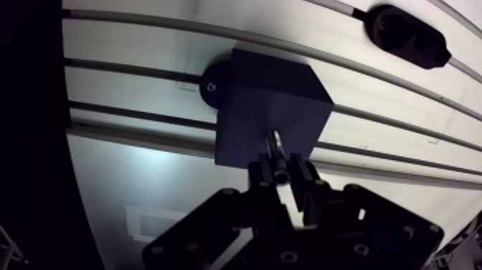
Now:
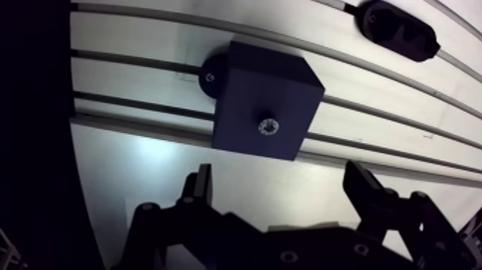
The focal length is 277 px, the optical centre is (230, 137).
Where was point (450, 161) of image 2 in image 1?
[454, 166]
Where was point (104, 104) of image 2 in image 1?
[101, 114]
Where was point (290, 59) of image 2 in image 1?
[295, 68]
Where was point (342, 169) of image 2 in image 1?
[345, 177]
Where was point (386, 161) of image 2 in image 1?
[391, 167]
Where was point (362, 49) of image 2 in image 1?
[370, 56]
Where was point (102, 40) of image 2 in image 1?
[96, 48]
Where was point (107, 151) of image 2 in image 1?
[105, 161]
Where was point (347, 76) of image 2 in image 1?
[354, 84]
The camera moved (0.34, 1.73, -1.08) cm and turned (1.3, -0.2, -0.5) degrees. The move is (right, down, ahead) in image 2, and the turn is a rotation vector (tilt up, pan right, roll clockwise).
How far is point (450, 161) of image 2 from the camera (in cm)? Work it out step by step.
In image 1: (454, 166)
Lens distortion: too large to triangulate
Depth by eye ≈ 34.6 cm
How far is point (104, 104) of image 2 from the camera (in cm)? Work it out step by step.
In image 1: (101, 114)
Lens distortion: too large to triangulate
Depth by eye ≈ 28.4 cm
